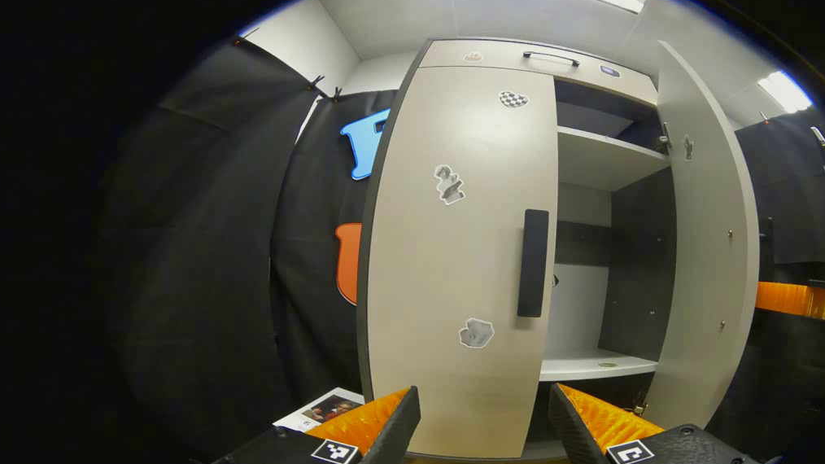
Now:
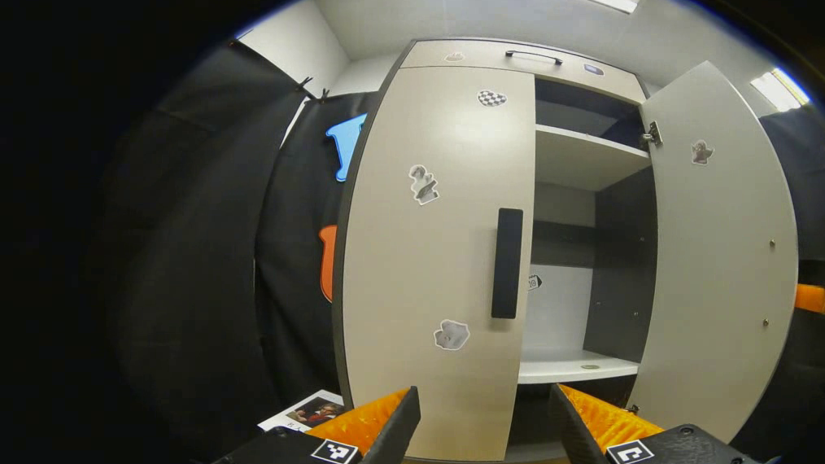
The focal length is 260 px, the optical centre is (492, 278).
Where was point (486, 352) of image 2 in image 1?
[510, 350]
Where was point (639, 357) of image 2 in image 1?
[656, 355]
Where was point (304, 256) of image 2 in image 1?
[321, 254]
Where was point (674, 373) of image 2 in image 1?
[688, 371]
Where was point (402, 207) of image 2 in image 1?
[428, 206]
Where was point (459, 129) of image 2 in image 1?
[482, 130]
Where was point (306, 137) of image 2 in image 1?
[320, 135]
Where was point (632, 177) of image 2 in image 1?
[648, 178]
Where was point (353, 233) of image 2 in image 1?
[378, 232]
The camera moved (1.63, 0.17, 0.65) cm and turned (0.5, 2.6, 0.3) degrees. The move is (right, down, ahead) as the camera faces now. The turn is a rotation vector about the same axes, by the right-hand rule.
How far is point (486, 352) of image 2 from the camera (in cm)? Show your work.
Same point in image 1: (510, 350)
Lens distortion: too large to triangulate
Depth ≈ 31.8 cm
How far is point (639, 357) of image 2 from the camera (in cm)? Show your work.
Same point in image 1: (656, 355)
Lens distortion: too large to triangulate
Depth ≈ 39.4 cm
